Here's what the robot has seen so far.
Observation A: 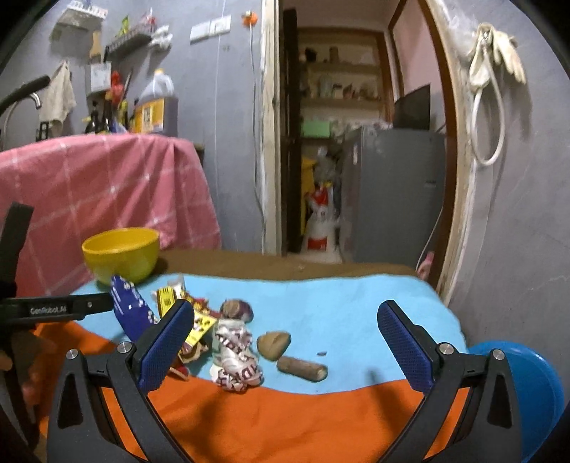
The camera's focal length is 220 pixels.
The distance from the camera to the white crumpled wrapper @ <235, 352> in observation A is 0.147m.
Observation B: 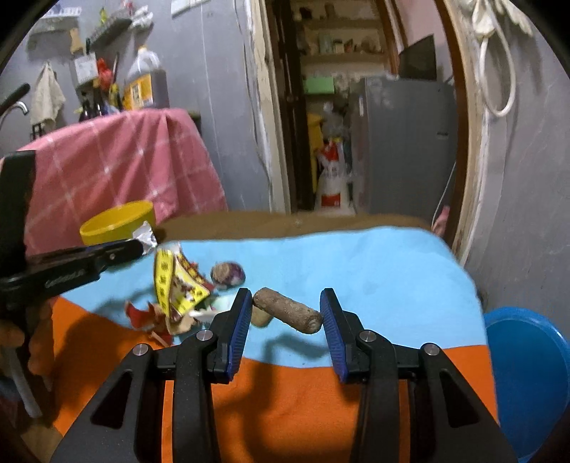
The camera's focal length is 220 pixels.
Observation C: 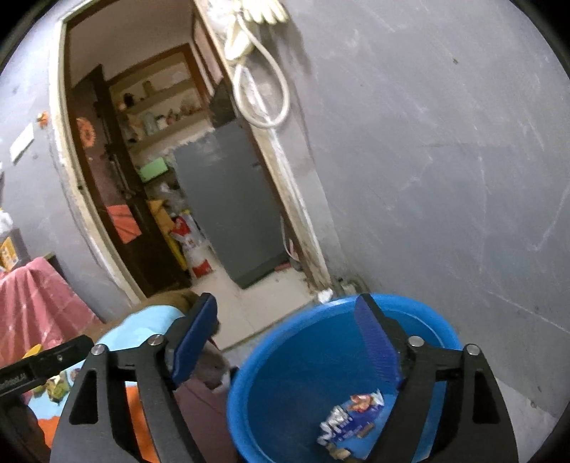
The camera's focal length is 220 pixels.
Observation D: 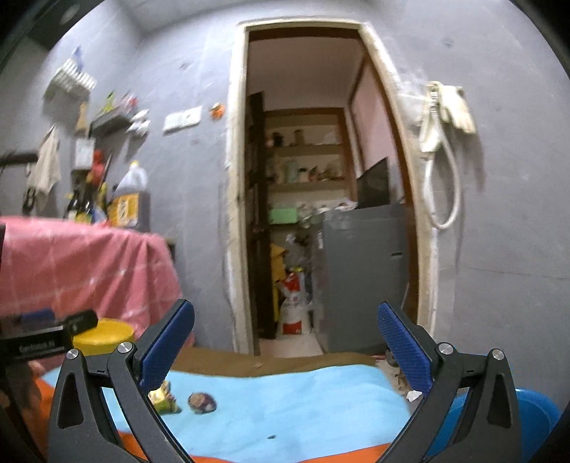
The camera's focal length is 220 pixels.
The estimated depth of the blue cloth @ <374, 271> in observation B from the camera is 0.174m.
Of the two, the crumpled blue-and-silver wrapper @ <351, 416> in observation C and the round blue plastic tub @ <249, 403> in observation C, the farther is the crumpled blue-and-silver wrapper.
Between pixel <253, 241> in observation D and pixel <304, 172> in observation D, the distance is 0.928m.
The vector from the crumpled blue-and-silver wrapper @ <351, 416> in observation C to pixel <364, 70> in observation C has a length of 0.718m.
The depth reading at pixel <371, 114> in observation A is 1.633m.
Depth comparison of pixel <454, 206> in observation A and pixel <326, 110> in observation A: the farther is pixel <326, 110> in observation A.
